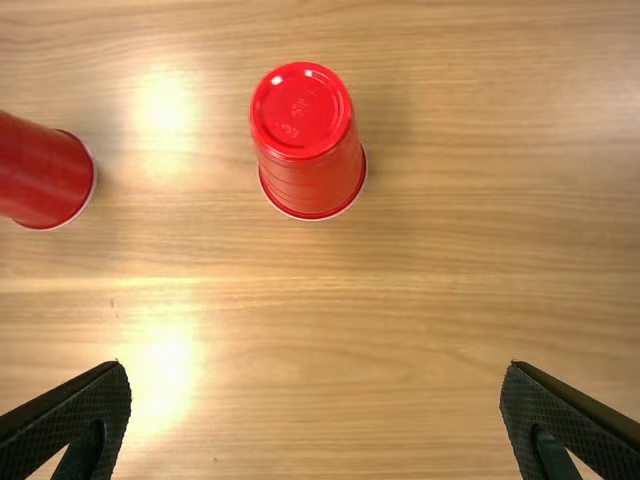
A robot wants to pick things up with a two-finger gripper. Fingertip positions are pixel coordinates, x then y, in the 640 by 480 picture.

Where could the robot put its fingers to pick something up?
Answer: [[243, 155], [368, 132]]

